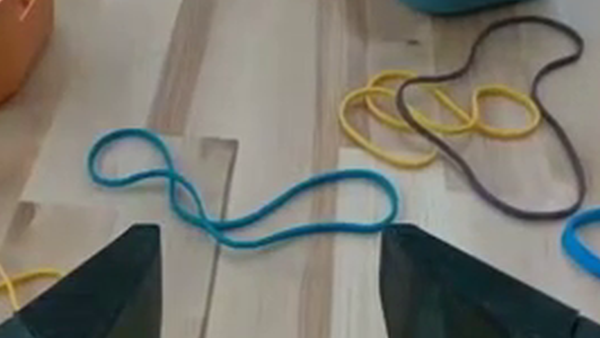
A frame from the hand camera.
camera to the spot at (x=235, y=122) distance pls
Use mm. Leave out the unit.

330

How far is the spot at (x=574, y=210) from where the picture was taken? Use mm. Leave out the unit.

304

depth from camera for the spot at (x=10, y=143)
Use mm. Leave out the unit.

316

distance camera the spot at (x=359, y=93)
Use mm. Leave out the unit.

342

